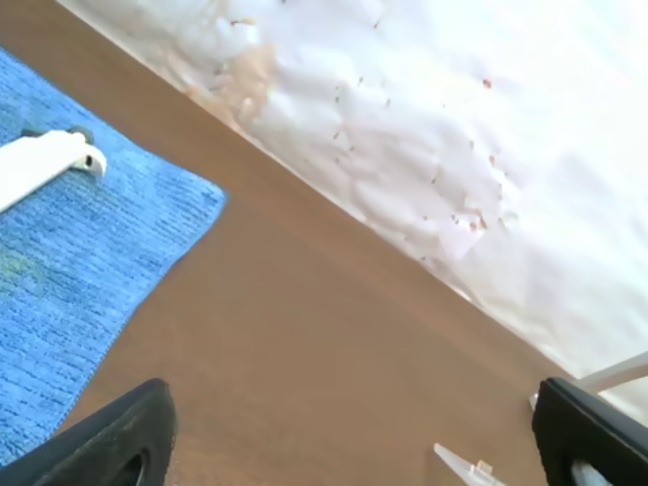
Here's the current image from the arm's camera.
Question: Does the cloth at (x=37, y=285) lie left or right of the jaws?
Answer: left

Question: Forward distance along the approach axis, fingertips to the cloth at (x=37, y=285)? Round it.
Answer: 13 centimetres

